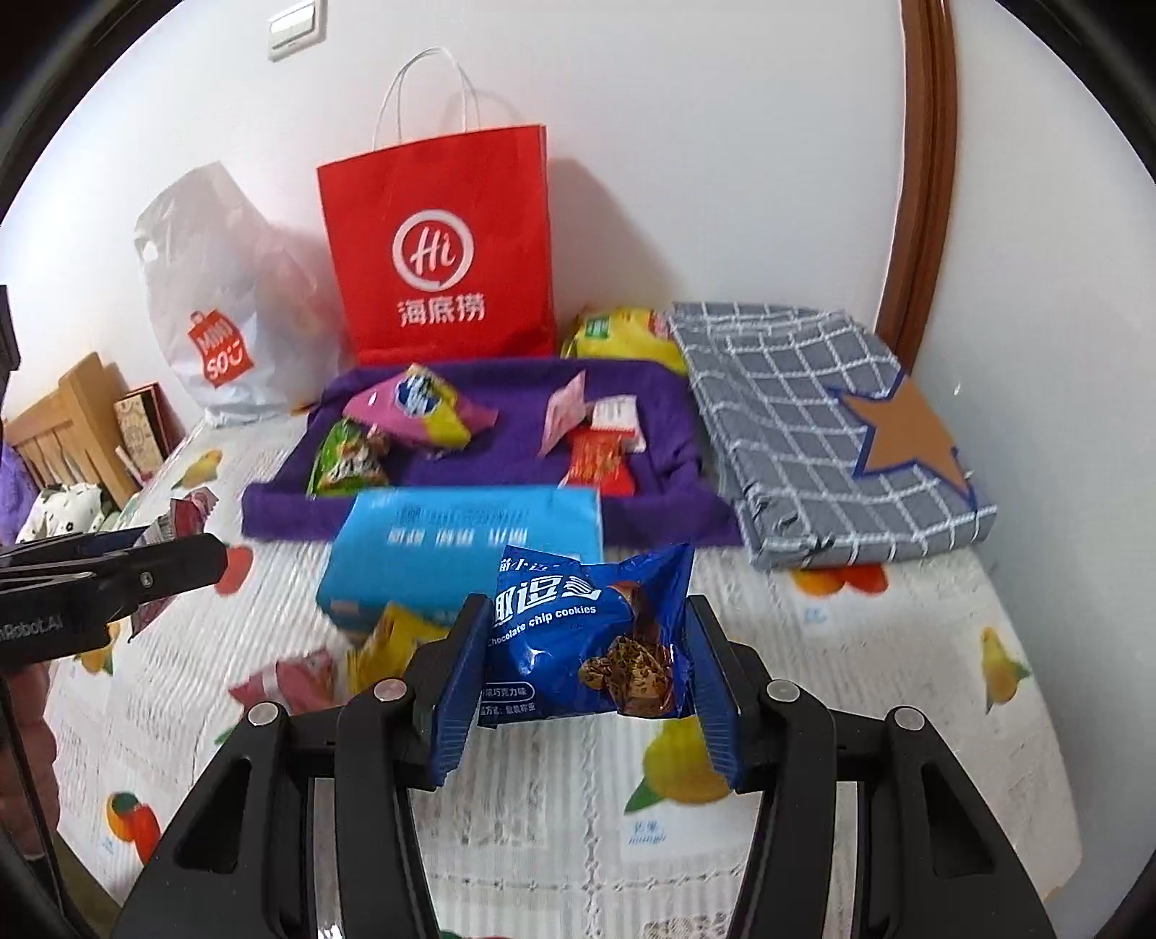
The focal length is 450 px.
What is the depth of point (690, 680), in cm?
9.7
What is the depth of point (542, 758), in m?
0.20
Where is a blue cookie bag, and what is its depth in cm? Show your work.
Pixel: (584, 637)
Edge pixels: (490, 636), (680, 634)
Size in pixels = sqrt((680 - 490)^2 + (636 - 634)^2) = 190 px
True size: about 4.7 cm
Depth = focal length * true size / size in pixels = 450 * 4.7 / 190 = 11.1 cm
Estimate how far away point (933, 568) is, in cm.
27.4
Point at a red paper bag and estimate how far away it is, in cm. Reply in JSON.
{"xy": [439, 230], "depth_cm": 35.3}
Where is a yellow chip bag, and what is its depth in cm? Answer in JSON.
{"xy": [399, 630], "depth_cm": 18.9}
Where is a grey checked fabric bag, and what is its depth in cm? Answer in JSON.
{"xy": [808, 409], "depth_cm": 38.3}
